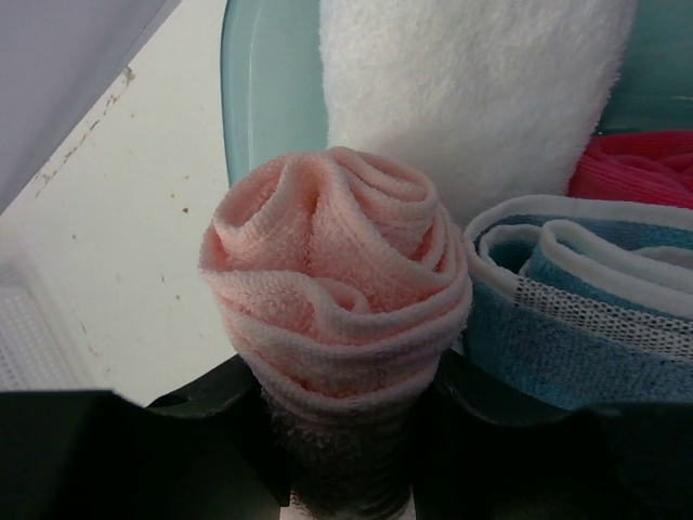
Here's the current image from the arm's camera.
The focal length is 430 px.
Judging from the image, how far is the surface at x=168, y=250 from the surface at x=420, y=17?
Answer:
0.370 m
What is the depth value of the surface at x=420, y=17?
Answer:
0.130 m
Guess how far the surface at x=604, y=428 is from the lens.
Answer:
0.032 m
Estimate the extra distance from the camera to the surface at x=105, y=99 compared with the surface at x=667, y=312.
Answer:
0.300 m
